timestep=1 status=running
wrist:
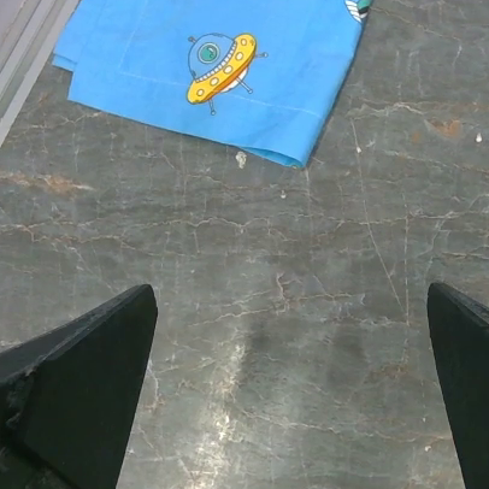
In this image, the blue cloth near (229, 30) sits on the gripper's left.
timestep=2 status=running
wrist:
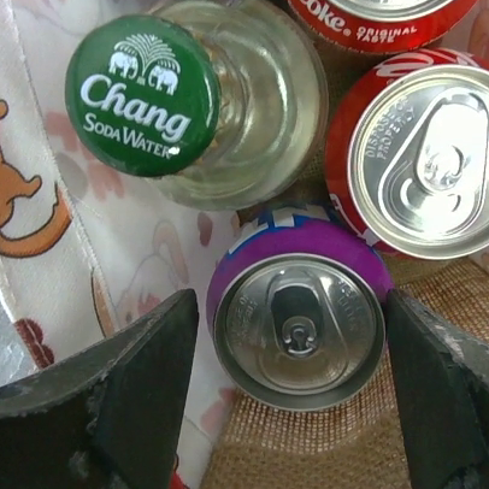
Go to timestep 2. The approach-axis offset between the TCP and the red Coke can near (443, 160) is 1.3 cm.
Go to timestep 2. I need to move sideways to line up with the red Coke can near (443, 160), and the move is 4.1 cm to the right.
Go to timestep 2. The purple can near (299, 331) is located 2.0 cm from the end effector's fingertips.
